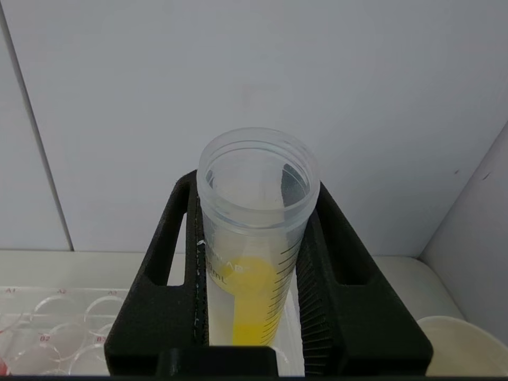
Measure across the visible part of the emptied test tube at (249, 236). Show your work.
Actual span ≈ 2.9 cm
Endpoints: (204, 236), (302, 236)
Span in pixels = 302 - 204 = 98 px
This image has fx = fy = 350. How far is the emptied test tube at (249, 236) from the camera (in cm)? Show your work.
Depth = focal length × actual span / span in pixels = 350 × 2.9 / 98 = 10.4 cm
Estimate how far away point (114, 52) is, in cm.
24.8
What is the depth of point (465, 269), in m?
0.346
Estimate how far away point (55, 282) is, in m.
0.346
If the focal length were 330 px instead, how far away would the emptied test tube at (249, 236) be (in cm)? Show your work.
Depth = focal length × actual span / span in pixels = 330 × 2.9 / 98 = 9.8 cm
